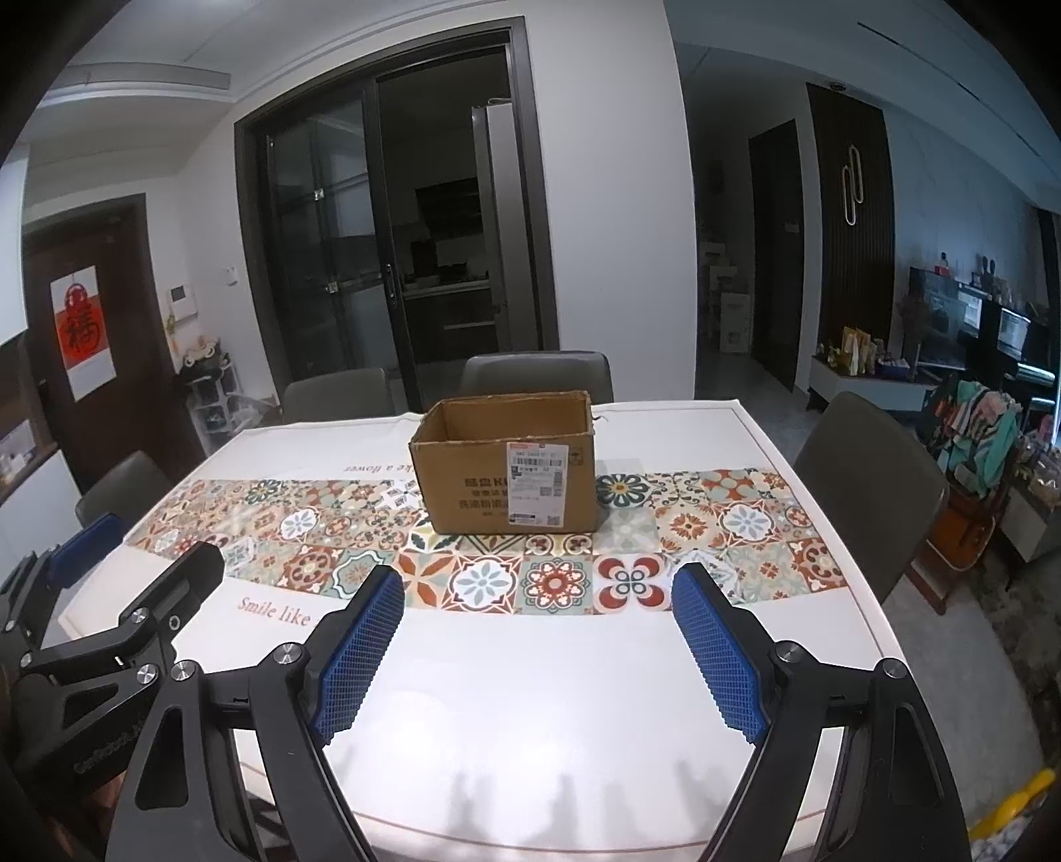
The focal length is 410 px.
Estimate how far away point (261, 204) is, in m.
1.472
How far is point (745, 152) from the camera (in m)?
2.571
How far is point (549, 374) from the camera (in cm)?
95.3
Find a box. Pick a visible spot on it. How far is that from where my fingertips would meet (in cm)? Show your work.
Where the fingertips would meet: at (539, 569), depth ≈ 12.9 cm
Box: at (469, 447), depth ≈ 49.2 cm
Ahead = object depth - fingertip depth = 49.2 - 12.9 = 36.3 cm
Right of the fingertips ≈ -8.2 cm
Down from the fingertips ≈ -4.8 cm
Total distance = sqrt(ahead^2 + right^2 + down^2) = sqrt(36.3^2 + (-8.2)^2 + (-4.8)^2) = 37.5 cm
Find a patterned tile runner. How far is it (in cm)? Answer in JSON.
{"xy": [311, 537], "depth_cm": 59.0}
